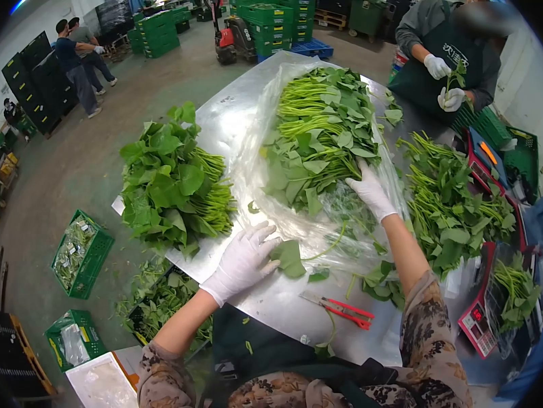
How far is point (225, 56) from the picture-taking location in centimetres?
191.8

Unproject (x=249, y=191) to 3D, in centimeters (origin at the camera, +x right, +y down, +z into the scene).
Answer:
(-5.4, -3.2, 51.4)

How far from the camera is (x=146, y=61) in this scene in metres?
2.18

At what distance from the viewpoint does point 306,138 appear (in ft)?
1.47

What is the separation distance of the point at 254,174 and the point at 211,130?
0.24 meters

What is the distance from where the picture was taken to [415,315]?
9.50 inches

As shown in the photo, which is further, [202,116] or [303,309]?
[202,116]

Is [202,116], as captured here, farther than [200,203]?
Yes

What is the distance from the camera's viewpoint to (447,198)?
46.1 centimetres

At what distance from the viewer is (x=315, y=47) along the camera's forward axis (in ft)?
6.31

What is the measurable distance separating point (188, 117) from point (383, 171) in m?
0.57

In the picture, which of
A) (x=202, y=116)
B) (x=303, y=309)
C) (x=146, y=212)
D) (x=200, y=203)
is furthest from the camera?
(x=202, y=116)

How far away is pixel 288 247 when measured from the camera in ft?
1.46

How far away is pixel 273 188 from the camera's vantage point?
492 millimetres

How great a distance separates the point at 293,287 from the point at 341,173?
301 millimetres

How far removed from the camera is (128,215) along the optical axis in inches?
13.65

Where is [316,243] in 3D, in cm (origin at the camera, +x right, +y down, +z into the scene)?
(10.4, 8.9, 46.3)

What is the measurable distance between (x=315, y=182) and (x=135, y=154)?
1.339ft

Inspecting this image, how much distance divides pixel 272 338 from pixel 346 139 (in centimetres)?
47.4

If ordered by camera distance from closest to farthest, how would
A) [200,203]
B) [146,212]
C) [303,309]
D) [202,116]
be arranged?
[146,212]
[303,309]
[200,203]
[202,116]

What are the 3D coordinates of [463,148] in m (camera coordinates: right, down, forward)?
(0.979, -0.285, 0.689)

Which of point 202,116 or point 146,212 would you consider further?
point 202,116

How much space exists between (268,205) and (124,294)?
122.2 cm
